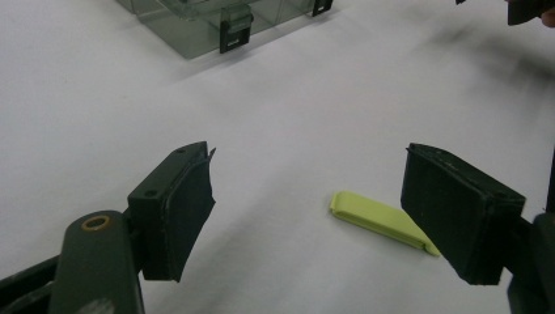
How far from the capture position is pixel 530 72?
317mm

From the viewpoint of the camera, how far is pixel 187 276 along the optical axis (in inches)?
4.87

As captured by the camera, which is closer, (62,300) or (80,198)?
(62,300)

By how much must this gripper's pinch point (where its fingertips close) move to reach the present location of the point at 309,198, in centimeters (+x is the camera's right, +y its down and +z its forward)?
(0.8, 1.6, 4.7)

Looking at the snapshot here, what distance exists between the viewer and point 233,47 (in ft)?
0.694

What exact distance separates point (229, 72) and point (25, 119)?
4.76 inches

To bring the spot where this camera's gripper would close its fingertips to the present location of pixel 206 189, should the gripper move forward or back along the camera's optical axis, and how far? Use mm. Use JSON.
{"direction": "back", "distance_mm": 21}

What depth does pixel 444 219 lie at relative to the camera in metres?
0.081

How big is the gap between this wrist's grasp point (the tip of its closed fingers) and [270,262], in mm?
50

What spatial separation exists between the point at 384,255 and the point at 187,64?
6.92 inches

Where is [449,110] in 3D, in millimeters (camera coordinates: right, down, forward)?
(148, -40, 243)

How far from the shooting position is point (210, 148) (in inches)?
6.49

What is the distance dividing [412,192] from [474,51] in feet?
1.027

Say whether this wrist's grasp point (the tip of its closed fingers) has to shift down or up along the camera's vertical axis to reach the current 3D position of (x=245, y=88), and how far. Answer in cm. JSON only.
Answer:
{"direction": "up", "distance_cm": 5.6}

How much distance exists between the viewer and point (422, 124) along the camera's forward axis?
223mm

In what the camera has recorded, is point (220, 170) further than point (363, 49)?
No

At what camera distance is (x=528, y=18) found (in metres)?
0.231

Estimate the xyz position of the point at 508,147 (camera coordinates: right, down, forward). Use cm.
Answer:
(19.1, -0.8, 23.3)

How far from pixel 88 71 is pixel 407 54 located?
0.899 feet

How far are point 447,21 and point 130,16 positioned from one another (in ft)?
1.150

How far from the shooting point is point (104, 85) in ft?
0.569

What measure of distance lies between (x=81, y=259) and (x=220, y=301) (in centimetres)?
8.2

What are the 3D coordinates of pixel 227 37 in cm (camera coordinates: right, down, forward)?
(-3.6, -8.5, 20.0)

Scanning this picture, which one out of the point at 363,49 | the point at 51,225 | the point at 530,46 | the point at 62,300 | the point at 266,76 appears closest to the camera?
the point at 62,300

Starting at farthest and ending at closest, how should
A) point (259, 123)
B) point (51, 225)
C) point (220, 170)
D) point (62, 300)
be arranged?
point (259, 123), point (220, 170), point (51, 225), point (62, 300)

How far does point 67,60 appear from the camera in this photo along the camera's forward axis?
0.178 meters
